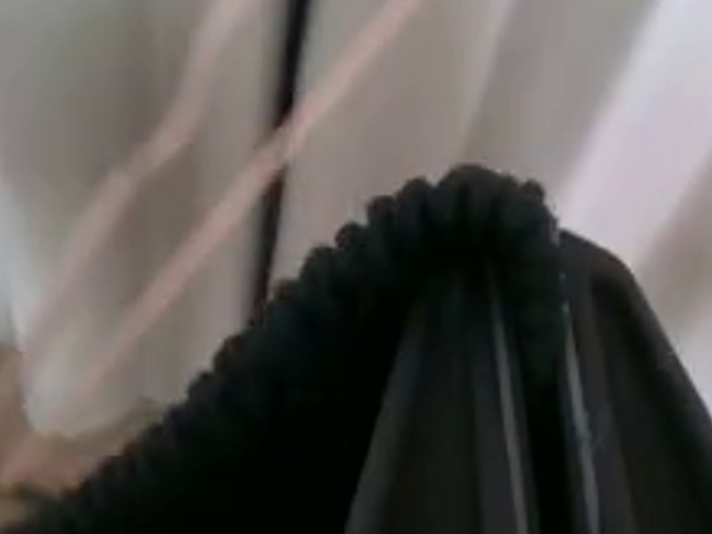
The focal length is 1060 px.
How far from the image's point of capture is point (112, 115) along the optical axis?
75.1 centimetres

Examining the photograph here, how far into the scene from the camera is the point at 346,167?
73.9cm

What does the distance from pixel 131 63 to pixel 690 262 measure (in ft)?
1.310

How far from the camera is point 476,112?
657 millimetres

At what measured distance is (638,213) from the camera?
682mm

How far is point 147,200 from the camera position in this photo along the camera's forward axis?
0.829 m

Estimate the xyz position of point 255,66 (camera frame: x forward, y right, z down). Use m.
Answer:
(0.677, -0.061, -0.126)

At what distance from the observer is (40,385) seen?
1178 mm

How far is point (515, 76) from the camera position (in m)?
0.622

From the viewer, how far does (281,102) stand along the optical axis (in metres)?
0.694

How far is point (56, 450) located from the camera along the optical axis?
1205 millimetres

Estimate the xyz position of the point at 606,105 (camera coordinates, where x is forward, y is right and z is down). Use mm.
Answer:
(610, 148, -94)

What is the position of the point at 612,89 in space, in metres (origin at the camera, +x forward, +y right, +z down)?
(0.595, 0.148, -0.101)
